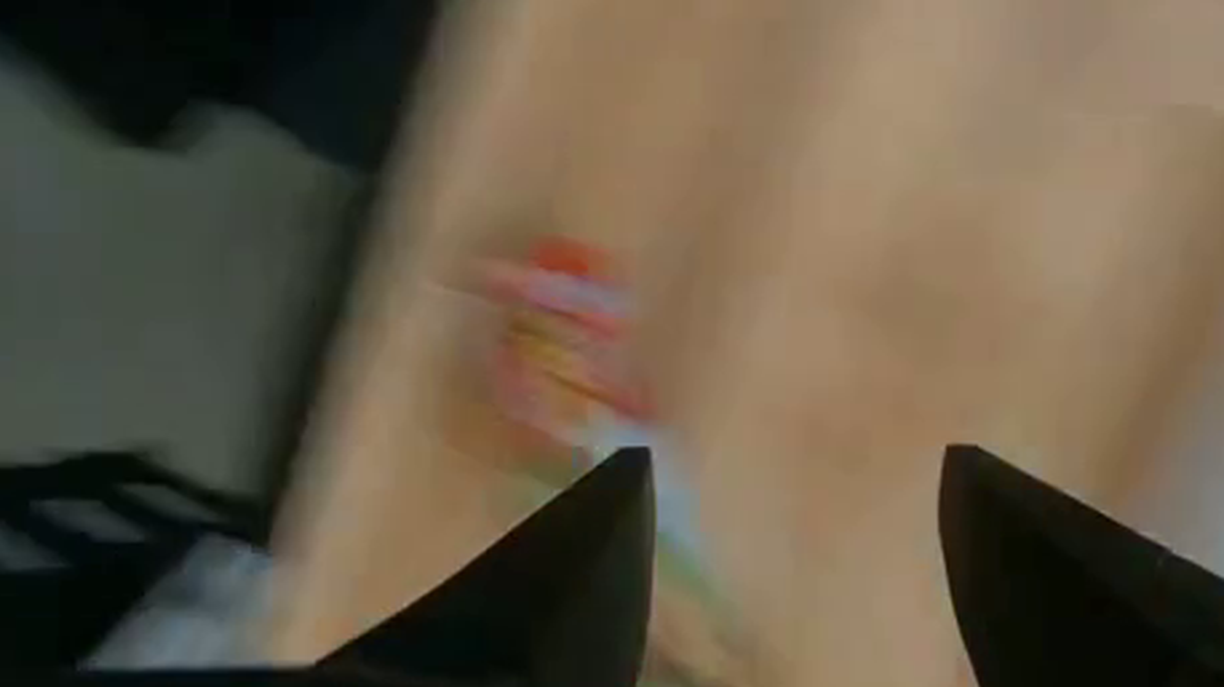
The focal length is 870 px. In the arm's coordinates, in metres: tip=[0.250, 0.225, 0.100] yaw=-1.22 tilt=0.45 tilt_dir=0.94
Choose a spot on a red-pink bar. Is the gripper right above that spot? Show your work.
Red-pink bar: pixel (559, 370)
Where the gripper would land: (879, 410)
Gap right in the picture ≈ -0.086 m
Gap up in the picture ≈ 0.010 m
Picture right, in the arm's axes = (cos(yaw), sin(yaw)) = (cos(-1.22), sin(-1.22)) = (0.344, -0.939)
Picture up, in the arm's axes = (-sin(yaw), cos(yaw)) = (0.939, 0.344)
Move = gap right × picture right + gap up × picture up = -0.086 × (0.344, -0.939) + 0.010 × (0.939, 0.344) = (-0.020, 0.084) m
Goal = tip + move = (0.250, 0.225) + (-0.020, 0.084) = (0.230, 0.309) m
Distance to move = √((-0.020)² + 0.084²) = 0.086 m
Lined up (within 0.02 m)? 0.086 ≥ 0.02, so no
